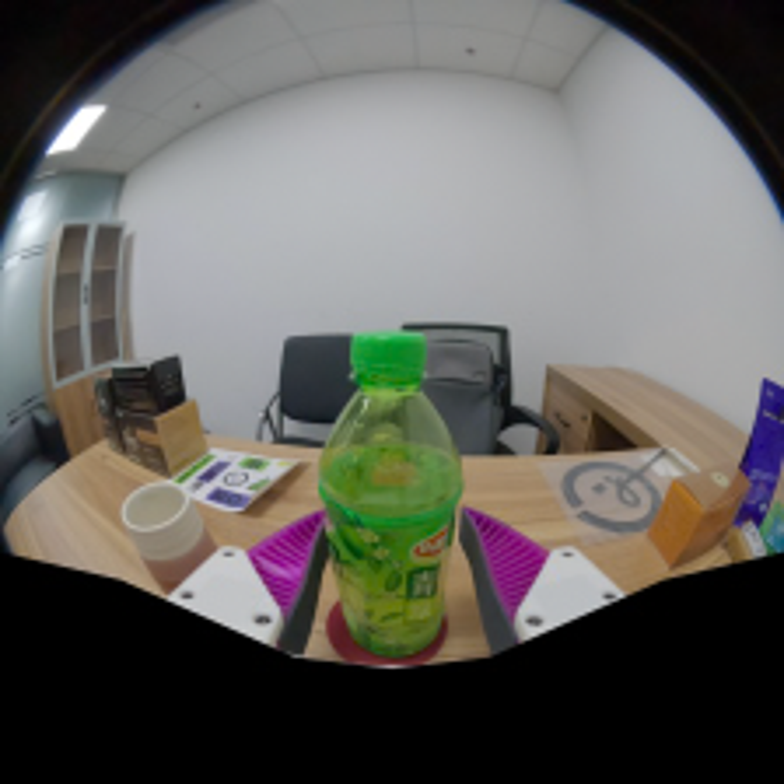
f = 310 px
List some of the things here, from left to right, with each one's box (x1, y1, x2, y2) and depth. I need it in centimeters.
1. wooden desk organizer: [116, 399, 210, 476], 33.6 cm
2. white cup: [122, 483, 217, 592], 15.7 cm
3. black office chair: [256, 332, 357, 448], 127.9 cm
4. black office chair: [402, 322, 560, 455], 107.5 cm
5. clear plastic bag: [539, 448, 696, 542], 29.7 cm

